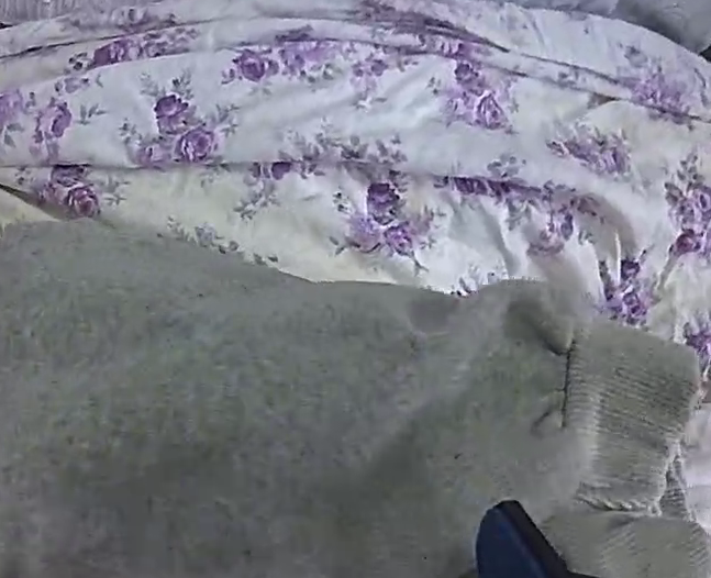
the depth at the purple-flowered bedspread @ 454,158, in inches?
Close to 12.6 in.
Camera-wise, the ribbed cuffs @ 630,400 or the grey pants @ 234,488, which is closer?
Should be the grey pants.
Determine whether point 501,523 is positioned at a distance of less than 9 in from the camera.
yes
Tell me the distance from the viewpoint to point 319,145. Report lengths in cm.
31.2 cm, roughly.
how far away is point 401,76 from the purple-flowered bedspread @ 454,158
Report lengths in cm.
It comes to 5.5 cm.
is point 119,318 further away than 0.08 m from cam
yes
